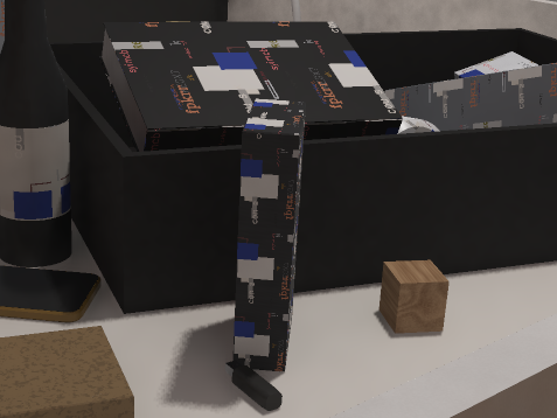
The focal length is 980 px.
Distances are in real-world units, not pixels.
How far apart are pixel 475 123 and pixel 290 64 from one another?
0.223m

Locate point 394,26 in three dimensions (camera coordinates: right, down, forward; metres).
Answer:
(0.172, -0.272, 1.481)

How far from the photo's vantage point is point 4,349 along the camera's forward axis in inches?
24.14

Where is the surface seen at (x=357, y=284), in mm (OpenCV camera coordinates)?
(63, 60, 783)

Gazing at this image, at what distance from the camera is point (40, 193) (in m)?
0.762

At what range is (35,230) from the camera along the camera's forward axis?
0.771m

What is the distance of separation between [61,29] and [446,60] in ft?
2.133

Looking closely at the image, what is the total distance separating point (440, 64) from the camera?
1.201 m

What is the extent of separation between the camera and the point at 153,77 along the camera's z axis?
794mm

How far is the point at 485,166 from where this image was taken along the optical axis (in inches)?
31.07

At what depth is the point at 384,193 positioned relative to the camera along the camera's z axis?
76.2 centimetres

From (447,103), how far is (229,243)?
0.368 metres

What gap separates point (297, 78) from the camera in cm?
84.0

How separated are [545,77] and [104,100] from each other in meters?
0.454
